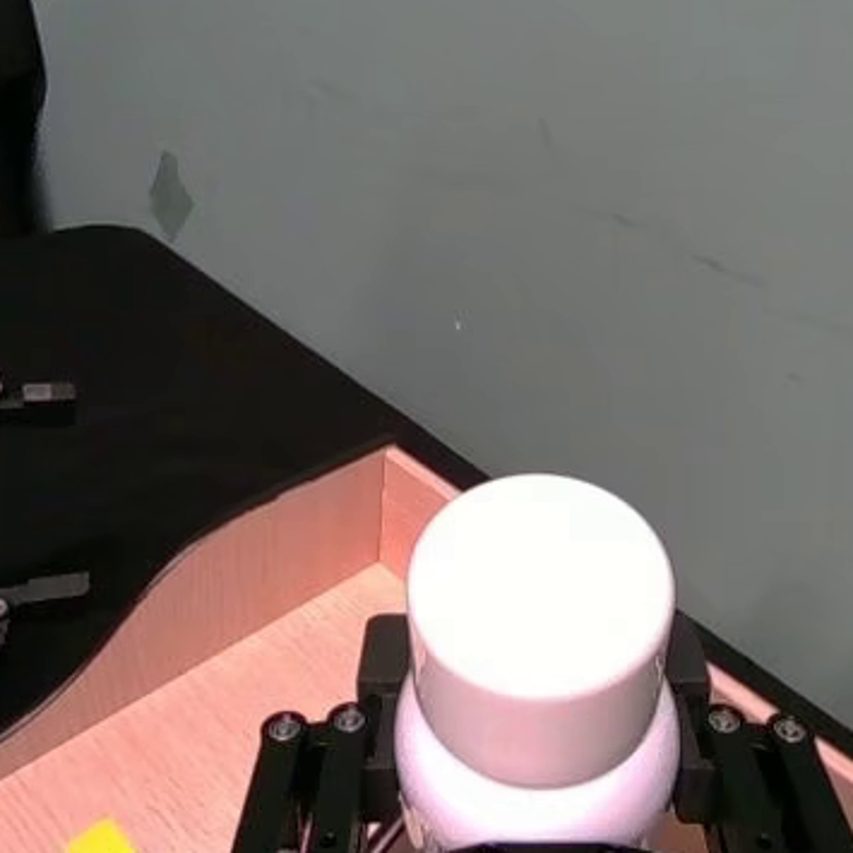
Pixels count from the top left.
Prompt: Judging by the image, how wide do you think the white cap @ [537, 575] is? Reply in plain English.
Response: About 0.032 m, judging by the image.

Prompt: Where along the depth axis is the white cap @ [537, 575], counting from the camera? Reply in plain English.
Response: Around 0.122 m.

